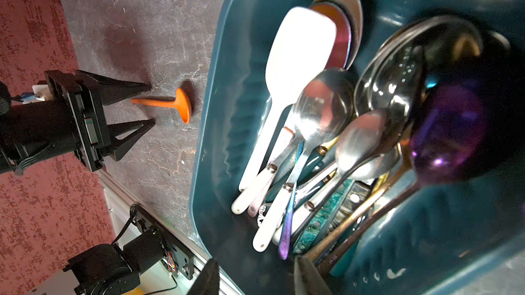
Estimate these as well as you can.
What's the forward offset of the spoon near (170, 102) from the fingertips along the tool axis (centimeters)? Around 21.6 cm forward.
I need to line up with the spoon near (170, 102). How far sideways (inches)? 4.6 in left, approximately.
